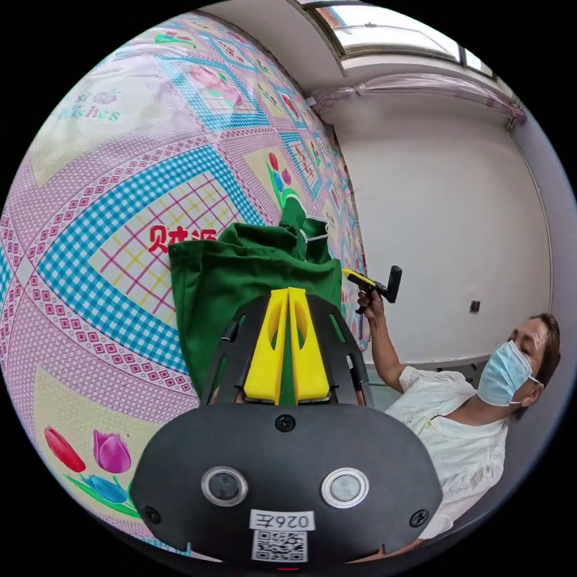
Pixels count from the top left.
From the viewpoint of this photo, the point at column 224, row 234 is 7.2 inches away.
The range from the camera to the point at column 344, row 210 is 41.3 inches.
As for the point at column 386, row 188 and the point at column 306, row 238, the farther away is the point at column 386, row 188.
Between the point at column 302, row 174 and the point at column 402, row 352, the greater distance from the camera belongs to the point at column 402, row 352.
